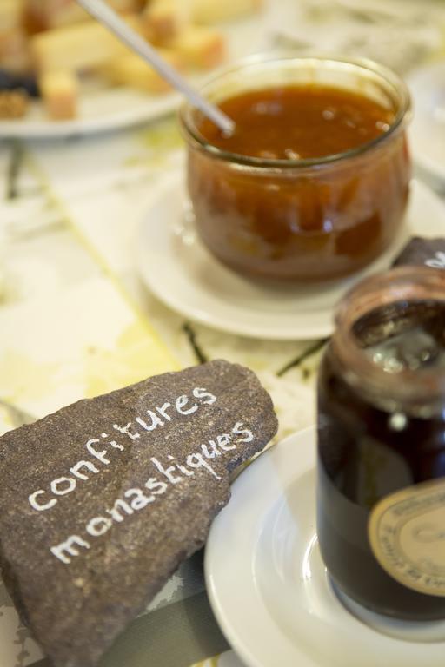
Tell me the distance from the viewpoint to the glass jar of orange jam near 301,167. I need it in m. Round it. about 0.49 metres
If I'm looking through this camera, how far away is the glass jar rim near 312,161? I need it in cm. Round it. about 48 centimetres
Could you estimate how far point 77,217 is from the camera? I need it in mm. about 598 millimetres
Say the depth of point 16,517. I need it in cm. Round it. about 42 centimetres
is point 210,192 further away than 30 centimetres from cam yep
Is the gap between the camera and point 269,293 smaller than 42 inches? yep
